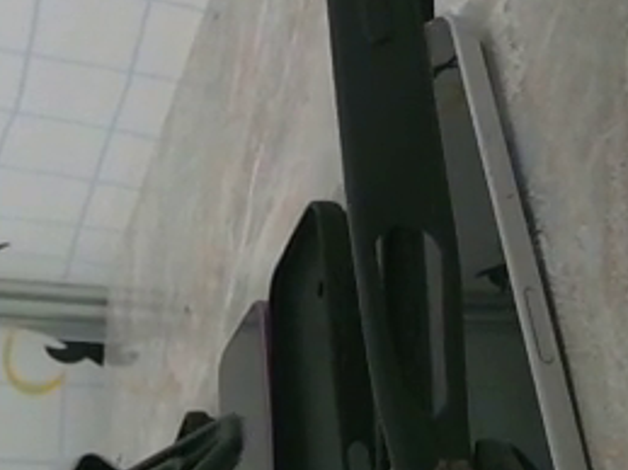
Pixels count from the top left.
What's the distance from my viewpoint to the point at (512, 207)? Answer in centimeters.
about 21.7 centimeters
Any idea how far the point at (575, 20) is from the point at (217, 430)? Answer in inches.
about 4.6 inches
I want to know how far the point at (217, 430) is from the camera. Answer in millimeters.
about 205 millimeters
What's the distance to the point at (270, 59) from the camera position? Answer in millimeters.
about 465 millimeters
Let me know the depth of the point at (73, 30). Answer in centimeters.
about 68.4 centimeters
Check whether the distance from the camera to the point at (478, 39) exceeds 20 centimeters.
yep
